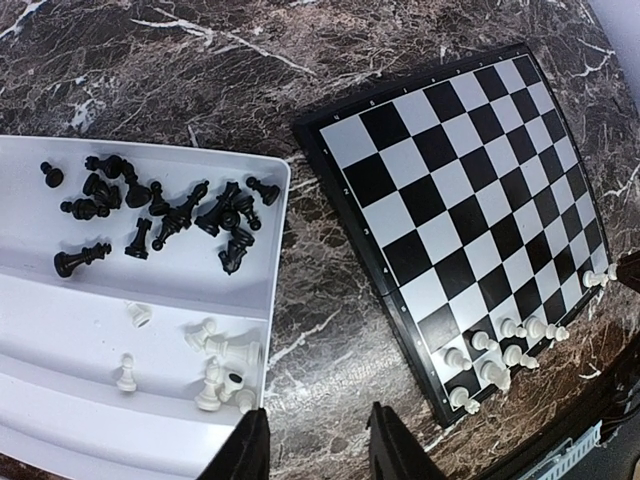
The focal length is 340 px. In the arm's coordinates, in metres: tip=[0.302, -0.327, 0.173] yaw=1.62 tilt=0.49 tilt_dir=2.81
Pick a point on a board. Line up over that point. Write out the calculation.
Board: pixel (450, 167)
Going straight down, the gripper lands at: (276, 322)
Offset right in the image ≈ 0.136 m
Offset up in the image ≈ 0.116 m
Image right, in the arm's axes = (cos(yaw), sin(yaw)) = (cos(1.62), sin(1.62)) = (-0.049, 0.999)
Image up, in the arm's axes = (-sin(yaw), cos(yaw)) = (-0.999, -0.049)
Move = offset right × image right + offset up × image up = 0.136 × (-0.049, 0.999) + 0.116 × (-0.999, -0.049) = (-0.123, 0.130) m
Goal = tip + move = (0.302, -0.327) + (-0.123, 0.130) = (0.179, -0.197) m
Distance to move = √((-0.123)² + 0.130²) = 0.179 m
Lined up before moving (within 0.02 m)? 0.179 ≥ 0.02, so no
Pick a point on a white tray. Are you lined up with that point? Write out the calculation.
White tray: pixel (70, 424)
Going straight down, the gripper lands at: (276, 322)
Offset right in the image ≈ -0.184 m
Offset up in the image ≈ -0.095 m
Image right, in the arm's axes = (cos(yaw), sin(yaw)) = (cos(1.62), sin(1.62)) = (-0.049, 0.999)
Image up, in the arm's axes = (-sin(yaw), cos(yaw)) = (-0.999, -0.049)
Move = offset right × image right + offset up × image up = -0.184 × (-0.049, 0.999) + (-0.095) × (-0.999, -0.049) = (0.104, -0.179) m
Goal = tip + move = (0.302, -0.327) + (0.104, -0.179) = (0.406, -0.506) m
Distance to move = √(0.104² + (-0.179)²) = 0.207 m
Lined up (within 0.02 m)? 0.207 ≥ 0.02, so no
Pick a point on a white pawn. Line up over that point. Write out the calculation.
White pawn: pixel (196, 339)
Going straight down, the gripper lands at: (276, 322)
Offset right in the image ≈ -0.059 m
Offset up in the image ≈ -0.011 m
Image right, in the arm's axes = (cos(yaw), sin(yaw)) = (cos(1.62), sin(1.62)) = (-0.049, 0.999)
Image up, in the arm's axes = (-sin(yaw), cos(yaw)) = (-0.999, -0.049)
Move = offset right × image right + offset up × image up = -0.059 × (-0.049, 0.999) + (-0.011) × (-0.999, -0.049) = (0.014, -0.058) m
Goal = tip + move = (0.302, -0.327) + (0.014, -0.058) = (0.316, -0.385) m
Distance to move = √(0.014² + (-0.058)²) = 0.060 m
Lined up before moving (within 0.02 m)? 0.060 ≥ 0.02, so no
